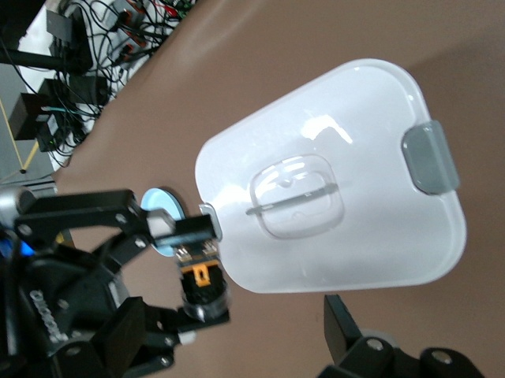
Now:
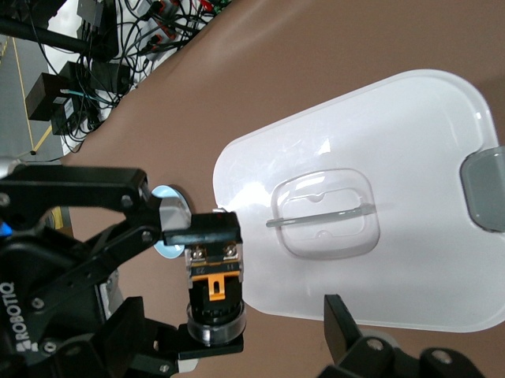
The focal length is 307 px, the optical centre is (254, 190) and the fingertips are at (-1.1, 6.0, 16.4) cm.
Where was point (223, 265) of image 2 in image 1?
[205, 257]
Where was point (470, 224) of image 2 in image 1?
[414, 190]
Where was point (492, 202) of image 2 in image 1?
[429, 169]
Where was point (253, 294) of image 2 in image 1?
[244, 276]
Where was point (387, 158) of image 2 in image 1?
[341, 141]
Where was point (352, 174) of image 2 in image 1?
[314, 159]
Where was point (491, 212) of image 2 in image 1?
[430, 177]
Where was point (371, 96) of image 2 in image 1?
[322, 87]
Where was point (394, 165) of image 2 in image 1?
[348, 147]
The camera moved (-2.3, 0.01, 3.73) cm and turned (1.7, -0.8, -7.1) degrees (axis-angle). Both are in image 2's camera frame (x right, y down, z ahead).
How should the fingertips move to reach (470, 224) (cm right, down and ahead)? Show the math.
In image 1: (414, 190)
Lens distortion: small
Corrected for the turn = (414, 190) rotated by (-1.7, 0.8, 7.1) degrees = (418, 219)
Parallax in x = 418 - 470 = -52 px
Pixels from centre = 418 - 254 = 164 px
Depth = (focal length * move right - pixels from centre * move ahead) / parallax = (307 * (-2.3) - 164 * 3.73) / (-52) = (-706.1 - 611.72) / (-52) = -1317.82 / (-52) = 25.3 cm
Right of the camera: about 18.1 cm
Down from the camera: about 2.8 cm
Offset = (right, down, depth) - fingertips = (18.1, 2.8, 25.3) - (-1.1, 6.0, 16.4) = (19.2, -3.2, 8.9) cm
If I closed now, would that point be between the fingertips? no
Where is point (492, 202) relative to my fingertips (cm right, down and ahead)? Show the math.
In image 1: (429, 169)
Lens distortion: small
Corrected for the turn = (429, 169) rotated by (-1.7, 0.8, 7.1) degrees = (435, 200)
Parallax in x = 435 - 492 = -57 px
Pixels from centre = 435 - 254 = 181 px
Depth = (focal length * move right - pixels from centre * move ahead) / parallax = (307 * (-2.3) - 181 * 3.73) / (-57) = (-706.1 - 675.13) / (-57) = -1381.23 / (-57) = 24.2 cm
Right of the camera: about 19.1 cm
Down from the camera: about 1.0 cm
Offset = (right, down, depth) - fingertips = (19.1, 1.0, 24.2) - (-1.1, 6.0, 16.4) = (20.2, -5.0, 7.8) cm
If I closed now, would that point be between the fingertips? no
